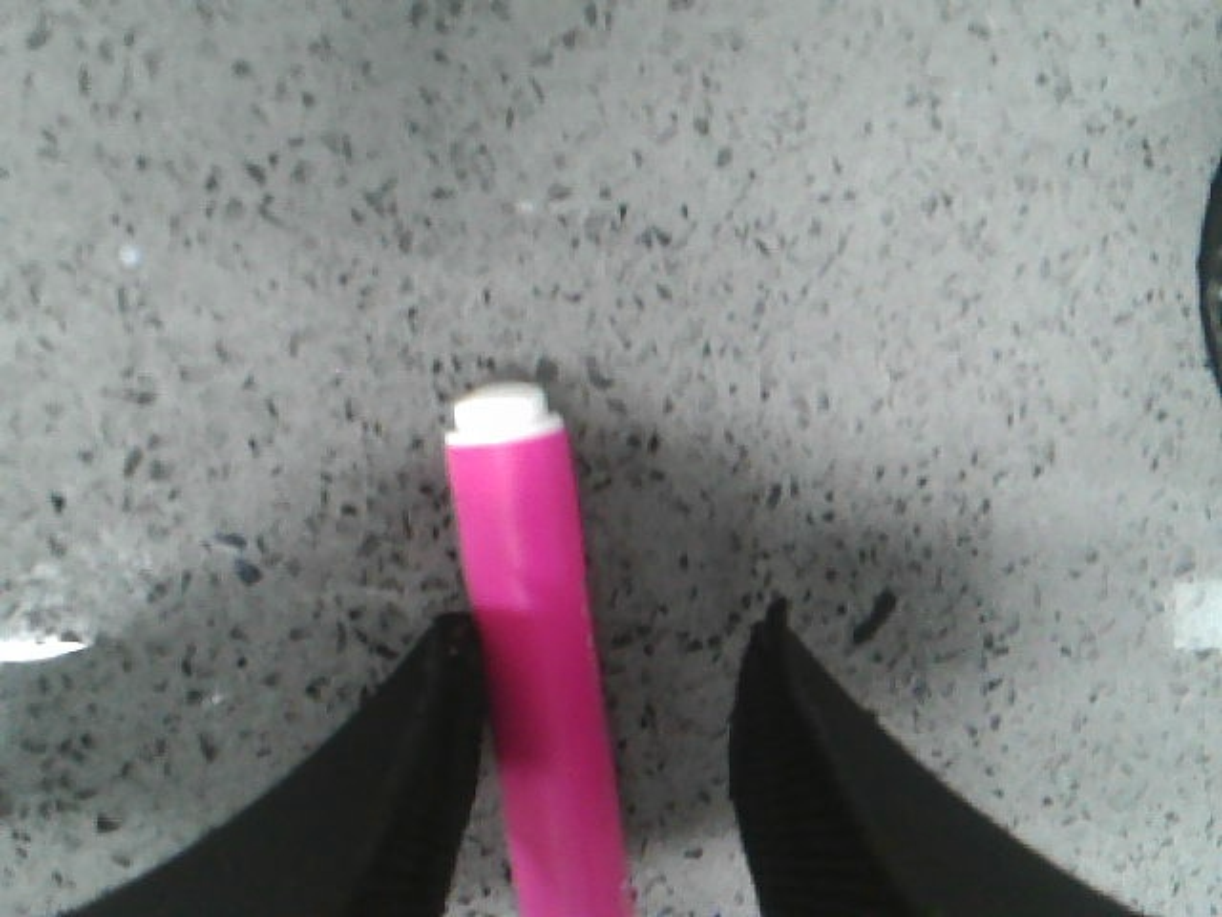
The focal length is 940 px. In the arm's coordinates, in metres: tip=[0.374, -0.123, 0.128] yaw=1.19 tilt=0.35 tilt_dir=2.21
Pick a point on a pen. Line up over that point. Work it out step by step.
Pen: at (535, 652)
Where the gripper would land: (608, 688)
Error right in the picture: about -0.010 m
Error up in the picture: about 0.006 m
Picture right, in the arm's axes = (cos(yaw), sin(yaw)) = (cos(1.19), sin(1.19)) = (0.372, 0.928)
Picture up, in the arm's axes = (-sin(yaw), cos(yaw)) = (-0.928, 0.372)
Move = error right * picture right + error up * picture up = -0.010 * (0.372, 0.928) + 0.006 * (-0.928, 0.372) = (-0.009, -0.007) m
Target = tip + move = (0.374, -0.123) + (-0.009, -0.007) = (0.365, -0.130) m
Distance to move = sqrt((-0.009)^2 + (-0.007)^2) = 0.011 m
Lined up to begin with (within 0.02 m)? 0.011 < 0.02, so yes
